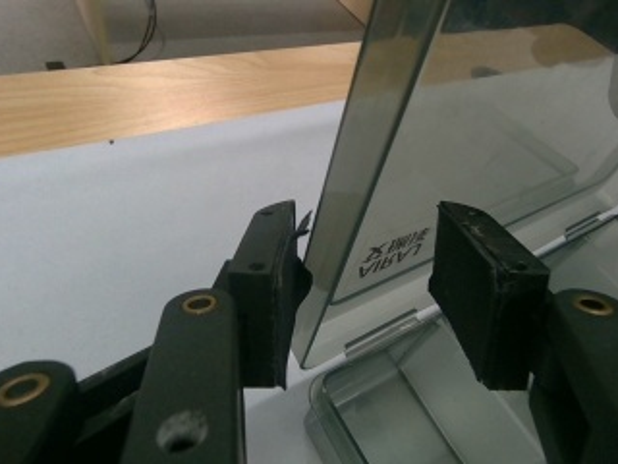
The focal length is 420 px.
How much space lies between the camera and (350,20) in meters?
1.983

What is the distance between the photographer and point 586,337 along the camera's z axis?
0.060m

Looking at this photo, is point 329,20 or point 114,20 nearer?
point 114,20

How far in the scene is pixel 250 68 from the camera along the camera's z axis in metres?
0.334

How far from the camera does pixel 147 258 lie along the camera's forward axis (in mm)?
188

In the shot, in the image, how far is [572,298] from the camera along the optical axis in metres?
0.069

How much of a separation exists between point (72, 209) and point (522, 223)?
0.205 meters

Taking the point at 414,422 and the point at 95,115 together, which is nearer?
the point at 414,422

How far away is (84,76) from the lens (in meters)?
0.287

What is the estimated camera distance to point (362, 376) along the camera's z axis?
169mm

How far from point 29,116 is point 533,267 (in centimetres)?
28.6

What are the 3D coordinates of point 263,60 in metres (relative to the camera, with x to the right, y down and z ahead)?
(-0.037, -0.140, 0.344)

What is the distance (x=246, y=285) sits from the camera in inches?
3.05

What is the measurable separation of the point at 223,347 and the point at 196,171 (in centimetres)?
17.6

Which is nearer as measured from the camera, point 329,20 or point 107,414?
point 107,414

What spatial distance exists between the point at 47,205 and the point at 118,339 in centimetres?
7.6

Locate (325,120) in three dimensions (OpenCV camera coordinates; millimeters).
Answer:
(11, -72, 273)
